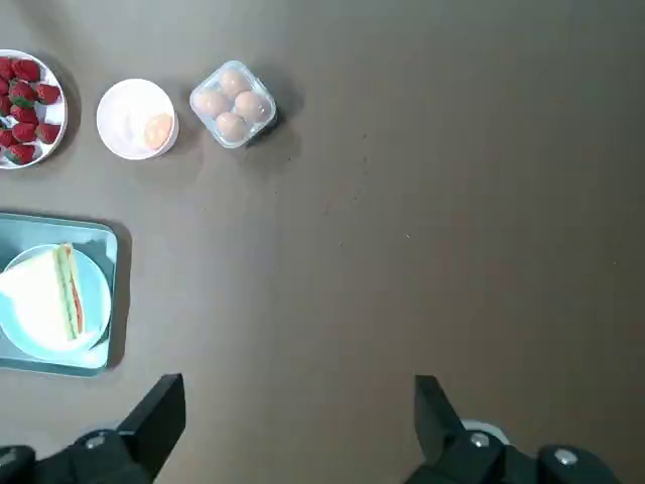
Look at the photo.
Operator: Quick check: how far is point column 622, row 38 from point column 288, row 313? Measure in mm.
Robot: 652 mm
Operator: How much distance separates the camera from point column 65, row 170? Measure in mm.
Robot: 625 mm
Operator: For the log: distance between point column 28, row 69 and point column 118, row 186? Measure in mm.
Robot: 216 mm
Operator: I need to know: is point column 254, row 236 over 1200 mm from the camera? (Y/N)
Robot: N
Operator: Now find how far point column 65, row 170 is from point column 76, row 131. Measure in mm.
Robot: 66 mm
